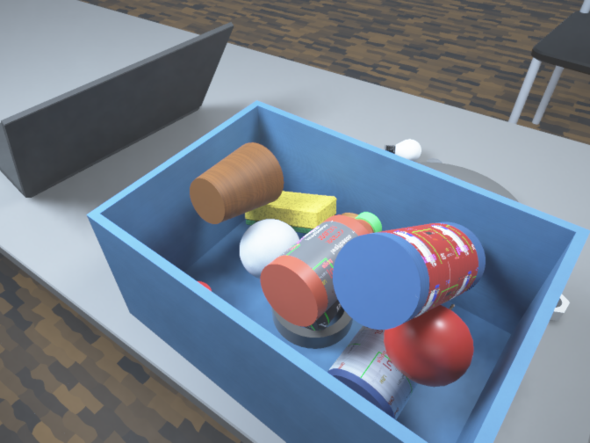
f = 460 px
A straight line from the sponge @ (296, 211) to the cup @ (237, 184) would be 84 millimeters long.
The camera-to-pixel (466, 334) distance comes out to 390 millimeters.
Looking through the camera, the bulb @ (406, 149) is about 739 millimeters away.
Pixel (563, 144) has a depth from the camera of 798 millimeters.
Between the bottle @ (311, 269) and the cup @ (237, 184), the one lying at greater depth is the cup.
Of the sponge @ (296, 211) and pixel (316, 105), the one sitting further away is pixel (316, 105).
